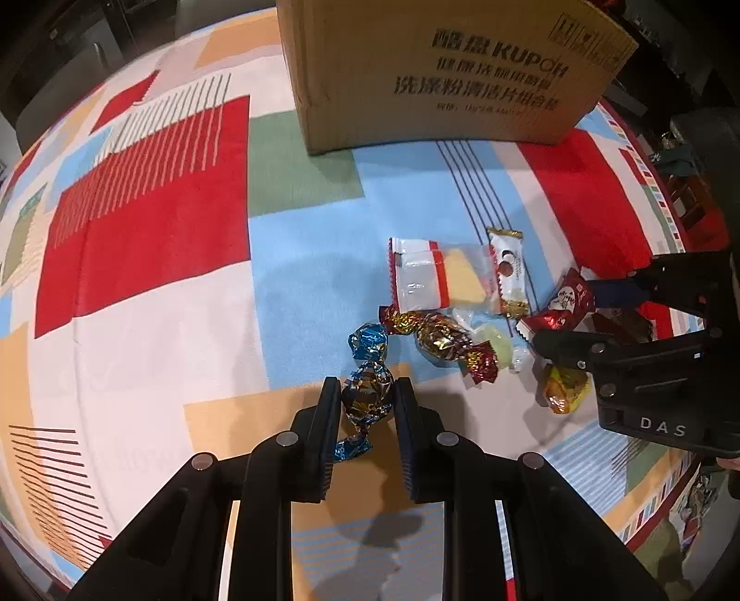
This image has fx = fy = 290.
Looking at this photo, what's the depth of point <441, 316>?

13.9 centimetres.

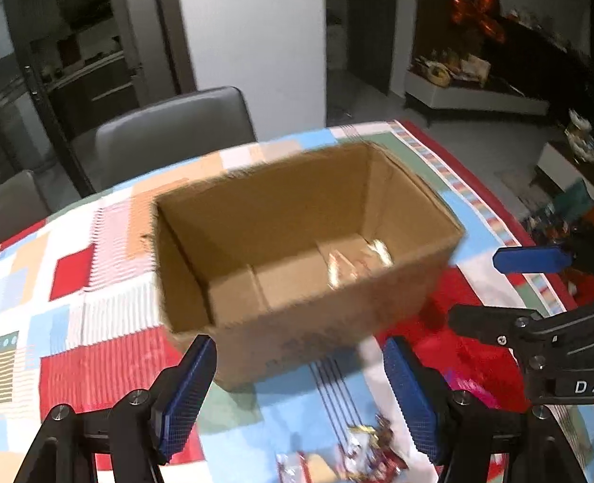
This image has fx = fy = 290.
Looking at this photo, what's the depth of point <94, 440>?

5.6 centimetres.

